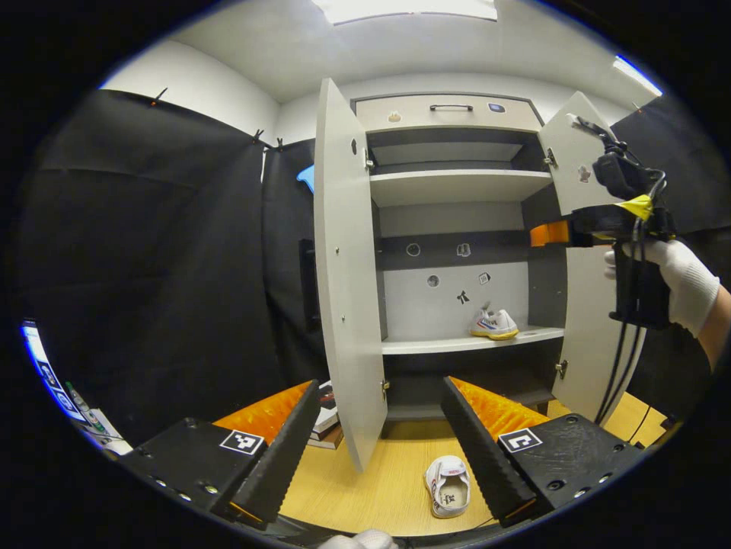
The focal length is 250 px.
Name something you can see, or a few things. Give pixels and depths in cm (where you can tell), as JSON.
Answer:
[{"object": "wood floor", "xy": [373, 488]}, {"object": "cabinet", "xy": [457, 229], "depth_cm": 69.7}, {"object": "floor shoe", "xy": [448, 486]}]

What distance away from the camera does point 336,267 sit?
0.284 metres

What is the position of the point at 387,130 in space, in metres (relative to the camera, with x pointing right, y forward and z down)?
(0.044, 0.479, -0.386)

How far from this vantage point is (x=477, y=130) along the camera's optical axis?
0.444 meters

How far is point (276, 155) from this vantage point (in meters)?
1.007

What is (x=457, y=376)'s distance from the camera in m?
0.616

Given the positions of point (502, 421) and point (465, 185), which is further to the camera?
point (465, 185)

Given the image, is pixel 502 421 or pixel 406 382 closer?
pixel 502 421

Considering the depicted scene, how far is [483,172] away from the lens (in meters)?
0.445

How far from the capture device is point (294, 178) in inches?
39.55

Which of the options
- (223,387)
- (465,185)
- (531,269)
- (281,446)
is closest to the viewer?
(281,446)

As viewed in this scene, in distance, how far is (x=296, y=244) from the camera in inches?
39.13

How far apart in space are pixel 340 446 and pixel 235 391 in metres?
0.490

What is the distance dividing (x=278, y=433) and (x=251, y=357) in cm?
90.6

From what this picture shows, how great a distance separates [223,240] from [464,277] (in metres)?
0.860

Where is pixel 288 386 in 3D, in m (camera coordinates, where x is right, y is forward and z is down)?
(-0.363, 0.962, 0.570)

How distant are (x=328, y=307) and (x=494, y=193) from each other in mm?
585

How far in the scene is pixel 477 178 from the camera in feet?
1.544
